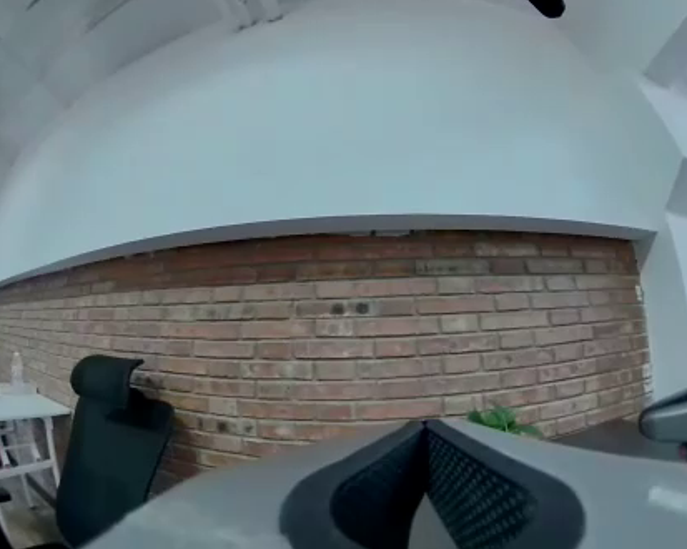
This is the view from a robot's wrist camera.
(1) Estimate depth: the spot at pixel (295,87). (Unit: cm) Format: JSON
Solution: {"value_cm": 83.9}
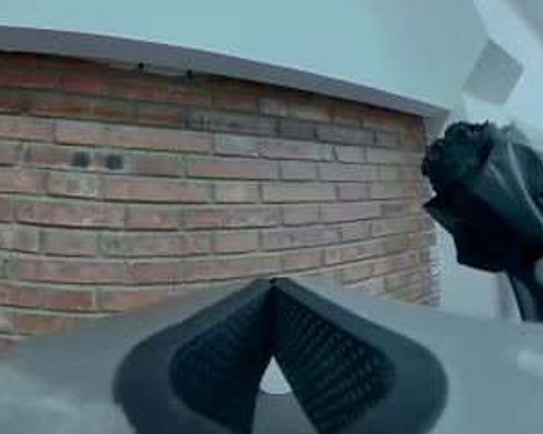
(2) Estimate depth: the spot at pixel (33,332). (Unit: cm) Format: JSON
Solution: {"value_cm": 46.6}
